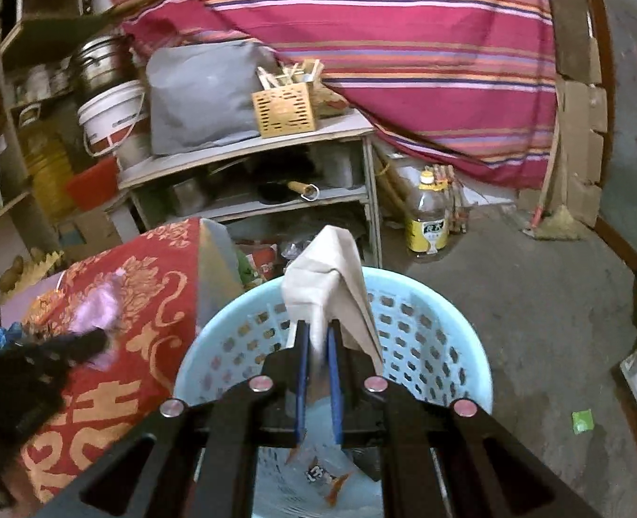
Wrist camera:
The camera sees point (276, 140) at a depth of 26.6 inches.
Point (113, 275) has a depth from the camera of 16.3 inches.
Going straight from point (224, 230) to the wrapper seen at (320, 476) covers 18.8 inches.
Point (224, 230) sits 22.6 inches from the camera.
